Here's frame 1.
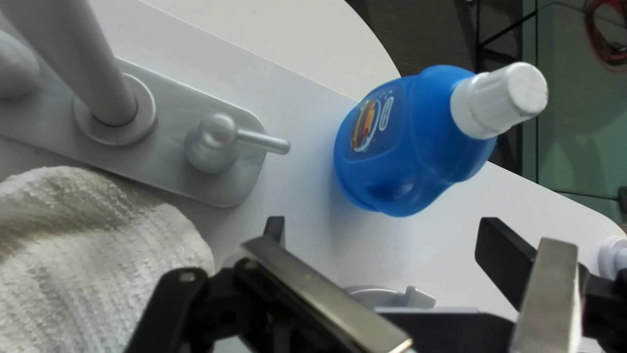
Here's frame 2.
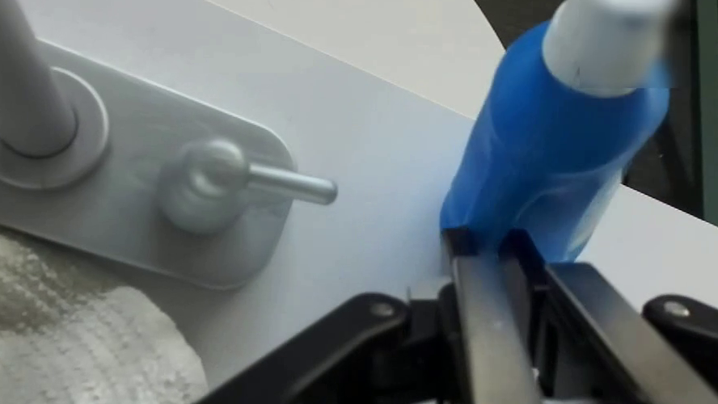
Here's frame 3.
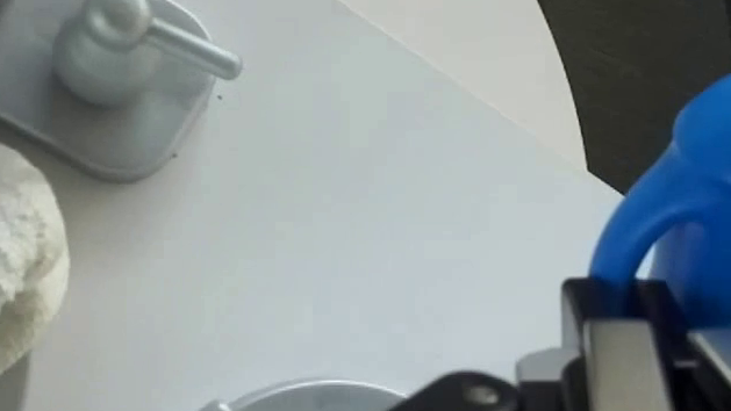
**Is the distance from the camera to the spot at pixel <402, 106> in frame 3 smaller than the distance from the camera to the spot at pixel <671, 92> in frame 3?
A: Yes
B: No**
A

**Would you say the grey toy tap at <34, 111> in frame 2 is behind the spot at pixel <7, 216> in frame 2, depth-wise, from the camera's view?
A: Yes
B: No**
B

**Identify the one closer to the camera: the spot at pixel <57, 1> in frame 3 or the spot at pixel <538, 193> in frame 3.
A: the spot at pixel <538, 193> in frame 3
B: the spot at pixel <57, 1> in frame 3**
B

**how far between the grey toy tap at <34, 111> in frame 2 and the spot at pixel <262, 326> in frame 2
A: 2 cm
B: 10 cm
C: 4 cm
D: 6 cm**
B

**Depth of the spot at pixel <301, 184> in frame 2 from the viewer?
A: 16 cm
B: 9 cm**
A

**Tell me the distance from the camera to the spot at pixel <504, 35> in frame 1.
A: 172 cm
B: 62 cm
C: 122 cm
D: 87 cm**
A

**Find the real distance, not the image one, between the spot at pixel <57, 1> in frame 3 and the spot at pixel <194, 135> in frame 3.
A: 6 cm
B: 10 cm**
A

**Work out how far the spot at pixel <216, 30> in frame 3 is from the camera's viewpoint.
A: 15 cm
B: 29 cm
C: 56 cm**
B

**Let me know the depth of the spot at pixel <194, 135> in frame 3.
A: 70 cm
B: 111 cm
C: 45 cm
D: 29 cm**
D

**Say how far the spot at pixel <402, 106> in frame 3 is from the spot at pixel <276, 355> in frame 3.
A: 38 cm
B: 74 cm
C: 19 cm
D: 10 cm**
D

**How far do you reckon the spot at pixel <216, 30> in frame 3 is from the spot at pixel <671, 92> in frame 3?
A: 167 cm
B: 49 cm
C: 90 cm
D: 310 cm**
A

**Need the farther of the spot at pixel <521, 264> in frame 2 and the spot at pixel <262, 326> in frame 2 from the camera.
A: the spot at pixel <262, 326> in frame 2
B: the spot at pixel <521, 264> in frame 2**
A

